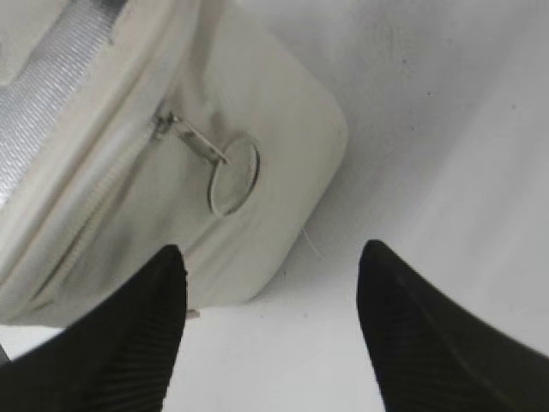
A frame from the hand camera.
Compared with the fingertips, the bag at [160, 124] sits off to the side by 3 cm left.
